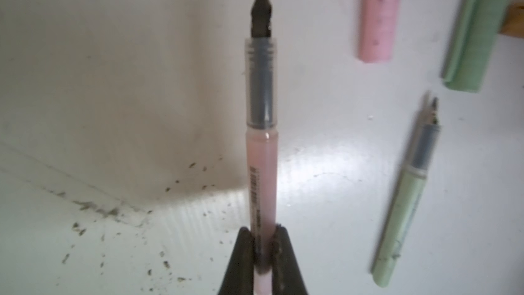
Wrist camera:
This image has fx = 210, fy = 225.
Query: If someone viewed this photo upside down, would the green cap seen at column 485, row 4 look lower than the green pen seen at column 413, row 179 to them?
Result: yes
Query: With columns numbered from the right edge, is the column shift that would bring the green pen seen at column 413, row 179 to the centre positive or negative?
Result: positive
